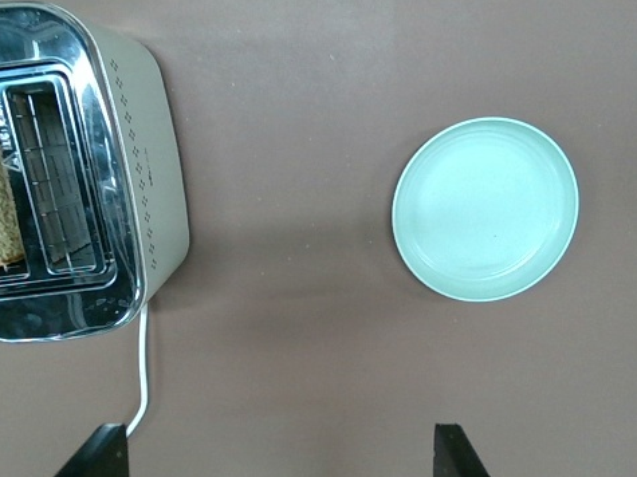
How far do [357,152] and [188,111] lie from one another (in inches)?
7.20

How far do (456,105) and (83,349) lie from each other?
1.644ft

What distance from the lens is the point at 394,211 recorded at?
0.55 metres

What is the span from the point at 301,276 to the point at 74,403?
1.034ft

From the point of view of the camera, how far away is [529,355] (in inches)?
24.25

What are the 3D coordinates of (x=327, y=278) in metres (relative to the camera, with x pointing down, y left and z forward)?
(0.045, -0.011, 0.588)

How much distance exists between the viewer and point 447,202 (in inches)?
22.27

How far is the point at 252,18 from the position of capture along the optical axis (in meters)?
0.52

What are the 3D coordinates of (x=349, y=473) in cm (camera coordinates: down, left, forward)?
(29.5, -3.9, 64.8)

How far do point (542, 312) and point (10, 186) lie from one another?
0.55 metres

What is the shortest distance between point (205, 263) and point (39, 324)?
206mm

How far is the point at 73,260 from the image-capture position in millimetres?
398

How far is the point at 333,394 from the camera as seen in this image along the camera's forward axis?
0.62m

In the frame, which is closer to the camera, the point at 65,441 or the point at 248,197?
the point at 248,197

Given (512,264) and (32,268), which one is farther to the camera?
(512,264)

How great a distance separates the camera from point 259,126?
1.799 ft

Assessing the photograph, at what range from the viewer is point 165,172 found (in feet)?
1.58

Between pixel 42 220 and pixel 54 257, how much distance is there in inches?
1.17

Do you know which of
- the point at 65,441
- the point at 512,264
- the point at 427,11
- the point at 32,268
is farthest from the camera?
the point at 65,441

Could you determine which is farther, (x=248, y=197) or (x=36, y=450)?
(x=36, y=450)

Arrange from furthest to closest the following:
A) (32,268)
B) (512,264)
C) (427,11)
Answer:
(512,264) > (427,11) > (32,268)

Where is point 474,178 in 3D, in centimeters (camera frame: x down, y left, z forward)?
(-6.4, -16.7, 56.0)

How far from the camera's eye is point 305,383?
2.027ft
